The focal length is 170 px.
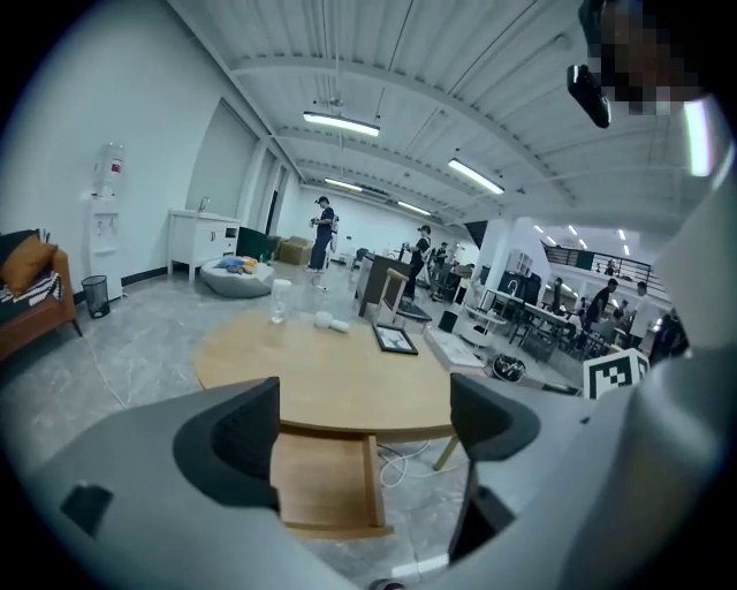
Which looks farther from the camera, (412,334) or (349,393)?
(412,334)

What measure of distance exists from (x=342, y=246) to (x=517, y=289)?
4.575 metres

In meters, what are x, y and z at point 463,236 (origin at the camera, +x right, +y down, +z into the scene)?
(3.025, -1.811, 4.904)

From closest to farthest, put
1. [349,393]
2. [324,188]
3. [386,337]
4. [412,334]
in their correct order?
[349,393], [386,337], [412,334], [324,188]

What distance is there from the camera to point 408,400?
40.8 centimetres

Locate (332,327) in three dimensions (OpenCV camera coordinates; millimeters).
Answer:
(-136, 131, 662)

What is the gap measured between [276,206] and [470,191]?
16.304 feet

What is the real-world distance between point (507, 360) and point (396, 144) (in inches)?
152.63

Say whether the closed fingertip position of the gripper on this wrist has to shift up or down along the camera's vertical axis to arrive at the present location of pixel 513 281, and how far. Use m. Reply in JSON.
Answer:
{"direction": "up", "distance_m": 0.318}

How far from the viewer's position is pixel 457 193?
383.3 centimetres

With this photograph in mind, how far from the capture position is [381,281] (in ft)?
6.508

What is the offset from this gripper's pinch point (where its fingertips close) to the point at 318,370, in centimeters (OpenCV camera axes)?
(-13.8, 15.0, 32.4)

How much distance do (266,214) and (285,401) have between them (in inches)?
194.37

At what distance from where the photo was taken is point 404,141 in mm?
2495

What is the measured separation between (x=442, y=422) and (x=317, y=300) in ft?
6.819

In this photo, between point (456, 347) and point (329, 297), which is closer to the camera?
point (456, 347)

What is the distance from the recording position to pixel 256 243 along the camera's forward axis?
2.782 meters

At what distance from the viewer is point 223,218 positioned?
1.854m

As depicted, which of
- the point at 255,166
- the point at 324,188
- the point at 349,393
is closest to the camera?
the point at 349,393

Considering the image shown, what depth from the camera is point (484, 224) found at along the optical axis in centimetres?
476.2

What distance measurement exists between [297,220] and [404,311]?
464.2 cm

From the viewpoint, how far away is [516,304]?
2958 mm

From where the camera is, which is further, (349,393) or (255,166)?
(255,166)

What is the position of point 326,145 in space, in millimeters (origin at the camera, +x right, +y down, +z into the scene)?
(-923, -3380, 3177)

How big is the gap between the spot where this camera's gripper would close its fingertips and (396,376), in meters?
0.441

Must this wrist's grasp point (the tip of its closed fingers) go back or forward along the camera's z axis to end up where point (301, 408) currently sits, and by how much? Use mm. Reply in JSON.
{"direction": "forward", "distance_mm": 197}

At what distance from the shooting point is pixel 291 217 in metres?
4.712
